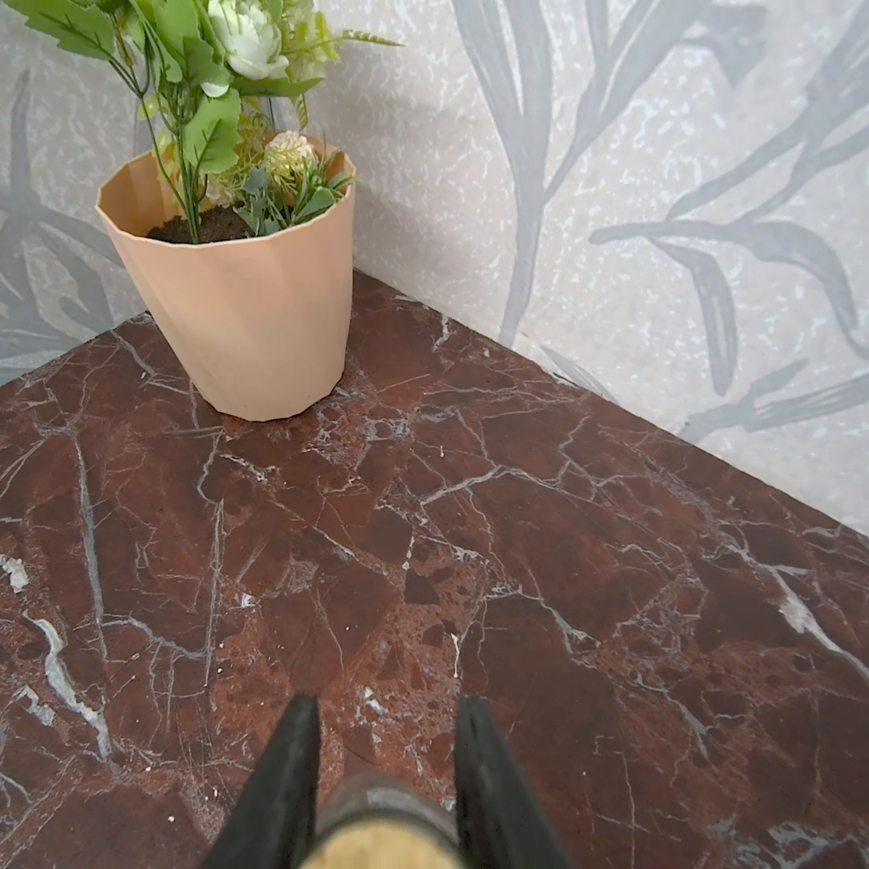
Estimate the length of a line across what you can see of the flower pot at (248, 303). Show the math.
True size ~ 17.2 cm
Edges: (130, 275), (350, 310)
Size in pixels = sqrt((350 - 130)**2 + (310 - 275)**2) = 223 px
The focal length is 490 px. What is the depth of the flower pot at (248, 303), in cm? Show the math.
Distance = focal length * true size / size in pixels = 490 * 17.2 / 223 = 37.8 cm
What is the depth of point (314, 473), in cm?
43.6
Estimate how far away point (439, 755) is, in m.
0.300
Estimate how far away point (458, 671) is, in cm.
33.1
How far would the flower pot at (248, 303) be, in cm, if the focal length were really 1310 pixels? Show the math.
Distance = focal length * true size / size in pixels = 1310 * 17.2 / 223 = 101.0 cm
